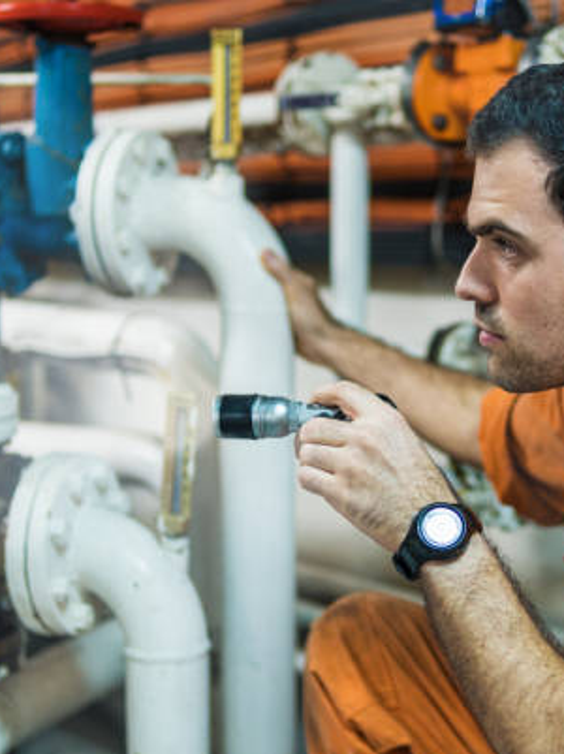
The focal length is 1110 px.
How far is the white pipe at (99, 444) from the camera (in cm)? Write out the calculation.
Endpoints: (17, 427), (162, 467)
Real span ≈ 24.7 cm
Span in pixels = √((162 - 17)² + (467 - 427)²) = 150 px
Depth = focal length × real span / span in pixels = 1110 × 24.7 / 150 = 182.8 cm
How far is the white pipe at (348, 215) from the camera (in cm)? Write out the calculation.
Endpoints: (349, 127), (348, 323)
Real span ≈ 30.2 cm
Span in pixels = √((349 - 348)² + (323 - 127)²) = 196 px
Depth = focal length × real span / span in pixels = 1110 × 30.2 / 196 = 171.0 cm
